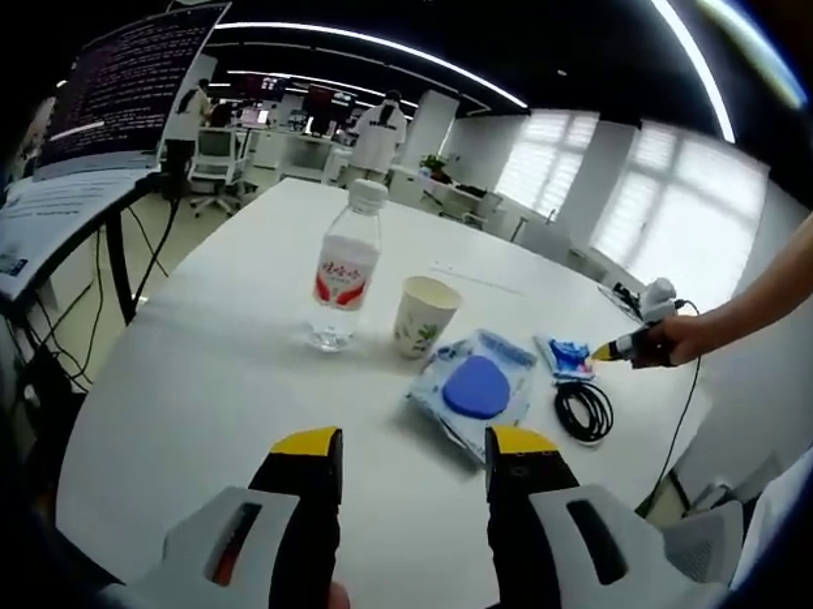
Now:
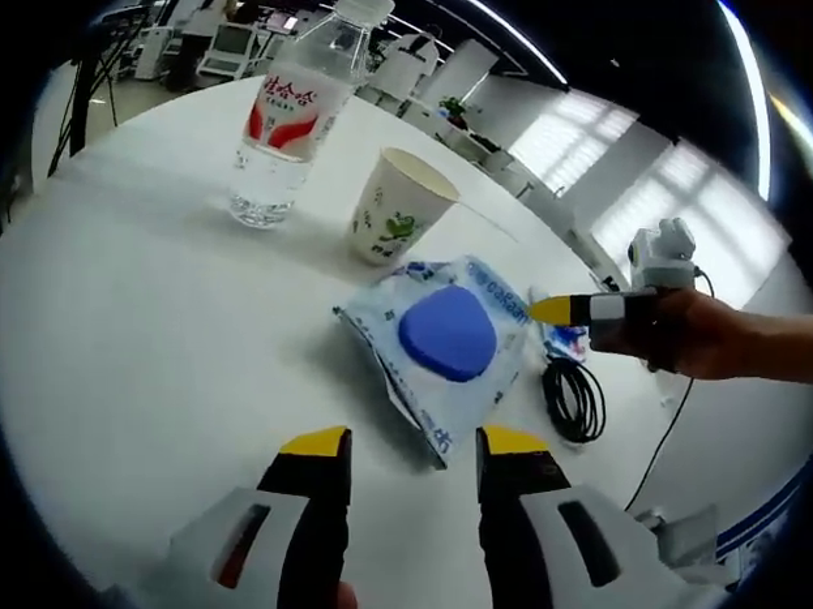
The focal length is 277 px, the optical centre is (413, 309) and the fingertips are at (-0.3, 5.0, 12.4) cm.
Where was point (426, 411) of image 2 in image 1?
[470, 440]
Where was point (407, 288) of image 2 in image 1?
[441, 368]
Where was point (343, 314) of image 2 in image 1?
[412, 398]
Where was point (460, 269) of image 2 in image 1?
[474, 341]
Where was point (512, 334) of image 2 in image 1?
[521, 378]
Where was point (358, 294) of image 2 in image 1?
[413, 381]
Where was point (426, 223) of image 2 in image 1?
[443, 325]
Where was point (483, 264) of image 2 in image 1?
[490, 333]
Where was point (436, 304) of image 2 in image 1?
[462, 373]
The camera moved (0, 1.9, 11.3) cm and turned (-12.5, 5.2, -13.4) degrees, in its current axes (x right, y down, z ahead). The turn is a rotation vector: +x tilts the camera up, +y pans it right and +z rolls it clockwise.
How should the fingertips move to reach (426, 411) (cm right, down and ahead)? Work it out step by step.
Match in image 1: (470, 440)
Lens distortion: too large to triangulate
Depth ≈ 15.7 cm
Right of the camera ≈ 0.8 cm
Down from the camera ≈ 6.1 cm
From the fingertips = (right, down, depth) - fingertips = (0.8, 6.1, 15.7) - (-0.3, 5.0, 12.4) = (1.1, 1.1, 3.3) cm
Is that point where the fingertips would close? no
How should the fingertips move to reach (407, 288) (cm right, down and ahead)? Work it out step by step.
Match in image 1: (441, 368)
Lens distortion: too large to triangulate
Depth ≈ 21.8 cm
Right of the camera = (x - centre x) * depth / focal length = (407 - 413) * 21.8 / 277 = -0.5 cm
Down from the camera = (y - centre y) * depth / focal length = (288 - 309) * 21.8 / 277 = -1.7 cm
From the fingertips = (right, down, depth) - fingertips = (-0.5, -1.7, 21.8) - (-0.3, 5.0, 12.4) = (-0.2, -6.7, 9.4) cm
Is that point where the fingertips would close? no
